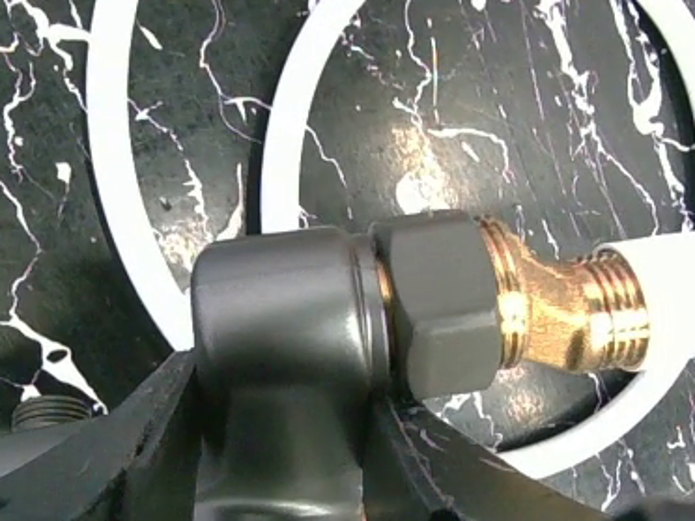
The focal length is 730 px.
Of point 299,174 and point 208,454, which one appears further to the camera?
point 299,174

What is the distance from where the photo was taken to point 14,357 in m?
0.25

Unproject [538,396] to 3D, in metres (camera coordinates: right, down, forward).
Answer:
(0.085, 0.061, 0.332)

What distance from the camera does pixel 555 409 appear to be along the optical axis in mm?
336

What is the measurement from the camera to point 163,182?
267 millimetres

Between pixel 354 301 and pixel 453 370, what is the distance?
0.02 meters

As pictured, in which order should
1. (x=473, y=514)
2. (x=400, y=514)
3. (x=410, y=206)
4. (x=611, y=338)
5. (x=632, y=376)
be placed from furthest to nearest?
1. (x=632, y=376)
2. (x=410, y=206)
3. (x=611, y=338)
4. (x=400, y=514)
5. (x=473, y=514)

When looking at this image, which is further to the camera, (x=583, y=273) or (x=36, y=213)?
(x=36, y=213)

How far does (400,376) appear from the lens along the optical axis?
11.0 cm

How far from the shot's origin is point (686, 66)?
357mm

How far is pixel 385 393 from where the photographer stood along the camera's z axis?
11.8cm

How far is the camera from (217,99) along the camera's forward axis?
10.86 inches

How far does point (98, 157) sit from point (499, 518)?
21.4 centimetres

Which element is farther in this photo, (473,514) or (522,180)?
(522,180)

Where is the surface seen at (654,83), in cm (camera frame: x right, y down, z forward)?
(14.5, -8.4, 35.9)

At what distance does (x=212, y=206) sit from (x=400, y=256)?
0.18 meters

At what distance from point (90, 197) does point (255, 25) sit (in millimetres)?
92

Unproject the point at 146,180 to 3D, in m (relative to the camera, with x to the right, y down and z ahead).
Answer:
(-0.074, -0.030, 0.265)

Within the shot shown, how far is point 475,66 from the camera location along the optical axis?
32.1cm

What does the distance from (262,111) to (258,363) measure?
0.19 metres

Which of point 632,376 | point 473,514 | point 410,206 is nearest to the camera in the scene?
point 473,514

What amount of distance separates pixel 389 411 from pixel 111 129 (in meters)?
0.18

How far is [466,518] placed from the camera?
69mm
